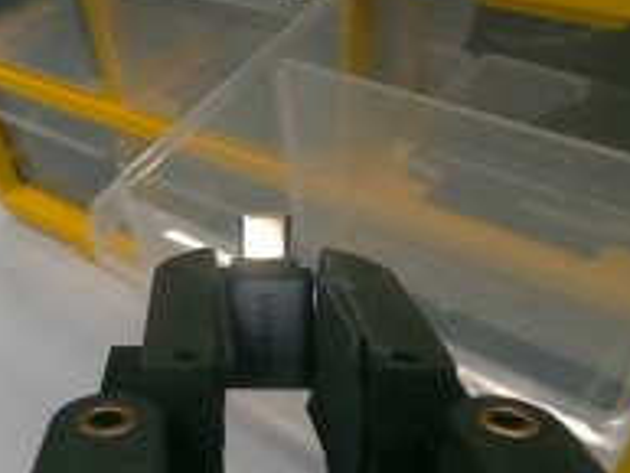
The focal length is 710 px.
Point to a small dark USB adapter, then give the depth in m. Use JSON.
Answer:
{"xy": [266, 301], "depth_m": 0.102}

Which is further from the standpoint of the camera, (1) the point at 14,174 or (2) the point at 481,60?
(1) the point at 14,174

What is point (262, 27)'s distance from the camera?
25.6 cm

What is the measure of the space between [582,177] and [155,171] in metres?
0.101

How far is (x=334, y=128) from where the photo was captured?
0.693ft

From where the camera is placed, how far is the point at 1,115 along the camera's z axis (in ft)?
1.245

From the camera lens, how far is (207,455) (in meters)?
0.076

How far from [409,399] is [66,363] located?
32.6cm

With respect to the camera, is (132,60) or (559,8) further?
(132,60)

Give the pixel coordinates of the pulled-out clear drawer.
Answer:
(432,210)

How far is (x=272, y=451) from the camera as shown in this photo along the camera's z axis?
1.077 ft

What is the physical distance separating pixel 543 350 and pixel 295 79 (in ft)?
0.362

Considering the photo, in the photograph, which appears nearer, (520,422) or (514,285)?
(520,422)

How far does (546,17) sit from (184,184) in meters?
0.119

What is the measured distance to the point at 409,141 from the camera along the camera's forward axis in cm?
20.0

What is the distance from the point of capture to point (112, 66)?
0.314 metres

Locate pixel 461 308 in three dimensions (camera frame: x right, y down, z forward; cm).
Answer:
(4.6, 2.3, 23.4)

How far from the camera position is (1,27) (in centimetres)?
34.5

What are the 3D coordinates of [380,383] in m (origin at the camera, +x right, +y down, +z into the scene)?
(0.007, 0.016, 0.077)
